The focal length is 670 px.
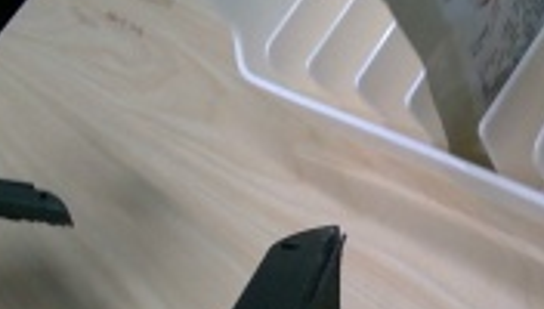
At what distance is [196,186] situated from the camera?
36.2 centimetres

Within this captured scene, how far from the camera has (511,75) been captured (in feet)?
0.657

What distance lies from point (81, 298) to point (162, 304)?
0.059 m

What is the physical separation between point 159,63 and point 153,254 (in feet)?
0.430

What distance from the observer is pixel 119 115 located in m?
0.433

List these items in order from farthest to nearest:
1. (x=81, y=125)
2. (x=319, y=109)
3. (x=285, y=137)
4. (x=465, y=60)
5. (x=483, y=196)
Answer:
(x=81, y=125), (x=285, y=137), (x=319, y=109), (x=483, y=196), (x=465, y=60)

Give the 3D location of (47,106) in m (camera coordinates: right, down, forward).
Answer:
(-0.142, -0.029, 0.483)

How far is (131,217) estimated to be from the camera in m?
0.380

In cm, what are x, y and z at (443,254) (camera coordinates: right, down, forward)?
(6.7, 3.9, 25.7)

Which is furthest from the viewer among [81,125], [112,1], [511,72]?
[112,1]

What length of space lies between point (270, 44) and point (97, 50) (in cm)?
23.6

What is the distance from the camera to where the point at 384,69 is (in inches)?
9.58

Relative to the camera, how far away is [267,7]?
0.304 meters

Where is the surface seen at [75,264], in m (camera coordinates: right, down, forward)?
(-0.104, 0.061, 0.389)

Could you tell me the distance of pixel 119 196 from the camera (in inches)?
15.59

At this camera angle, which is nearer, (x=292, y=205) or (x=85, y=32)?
(x=292, y=205)

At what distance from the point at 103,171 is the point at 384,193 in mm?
191

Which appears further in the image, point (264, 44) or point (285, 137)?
point (285, 137)

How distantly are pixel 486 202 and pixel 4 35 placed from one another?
433mm

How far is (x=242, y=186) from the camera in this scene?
34.2 cm

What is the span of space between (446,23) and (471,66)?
0.024 metres

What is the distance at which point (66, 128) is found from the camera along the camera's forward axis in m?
0.459

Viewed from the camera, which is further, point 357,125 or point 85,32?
point 85,32
